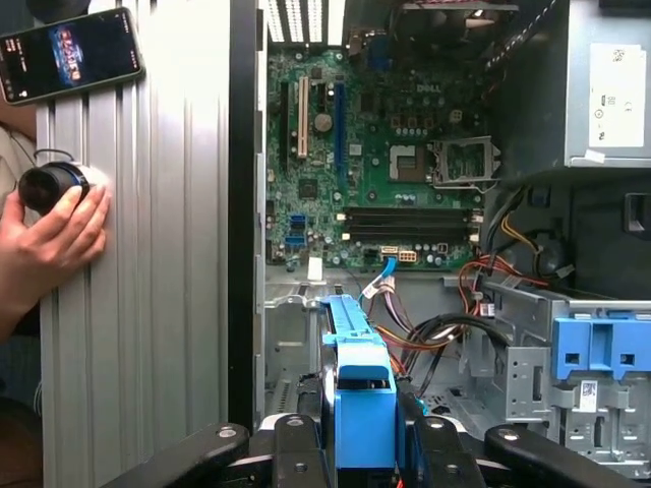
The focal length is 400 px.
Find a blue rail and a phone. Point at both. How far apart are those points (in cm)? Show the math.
Blue rail: at (361, 386), depth ≈ 14.1 cm
Phone: at (71, 52), depth ≈ 44.6 cm
Difference across the image ≈ 40.0 cm
Depth difference = 44.6 - 14.1 = 30.5 cm
Distance = √(difference across the image² + depth difference²) = √(40.0² + 30.5²) = 50.3 cm
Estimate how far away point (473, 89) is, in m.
0.440
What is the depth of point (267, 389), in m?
0.446
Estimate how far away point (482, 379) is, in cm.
44.2
